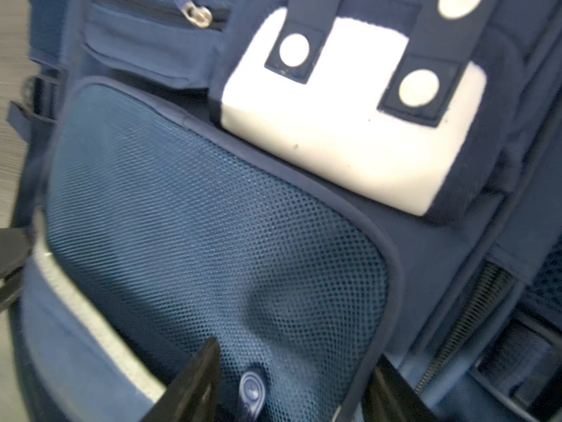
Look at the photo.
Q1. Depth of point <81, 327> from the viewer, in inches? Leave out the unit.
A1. 5.1

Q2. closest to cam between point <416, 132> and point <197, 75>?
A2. point <416, 132>

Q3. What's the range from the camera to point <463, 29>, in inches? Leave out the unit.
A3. 2.8

